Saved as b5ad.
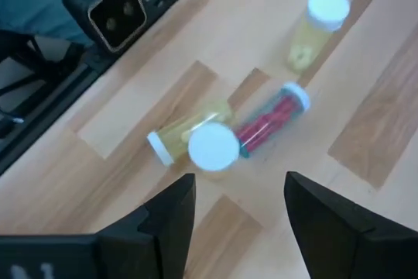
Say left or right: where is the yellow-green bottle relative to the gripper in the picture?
Right
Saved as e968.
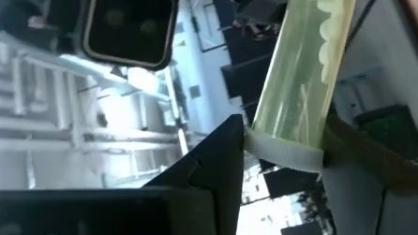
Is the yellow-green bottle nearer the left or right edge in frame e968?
Right
